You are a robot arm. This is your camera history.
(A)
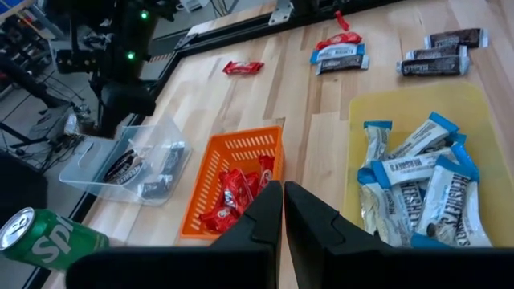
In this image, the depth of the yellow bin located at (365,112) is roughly 0.321 m.
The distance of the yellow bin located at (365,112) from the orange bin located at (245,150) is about 0.172 m.
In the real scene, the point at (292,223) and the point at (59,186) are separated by 2.895 m, point to point.
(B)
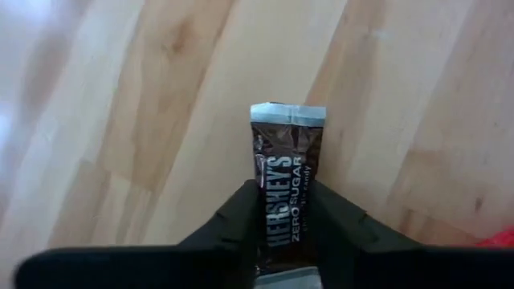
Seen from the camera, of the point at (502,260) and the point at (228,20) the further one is the point at (228,20).
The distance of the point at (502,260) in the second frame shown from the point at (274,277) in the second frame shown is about 0.080 m.
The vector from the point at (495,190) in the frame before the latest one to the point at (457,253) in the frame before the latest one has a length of 0.261 m.
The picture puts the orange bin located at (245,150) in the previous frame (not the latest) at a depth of 0.385 m.
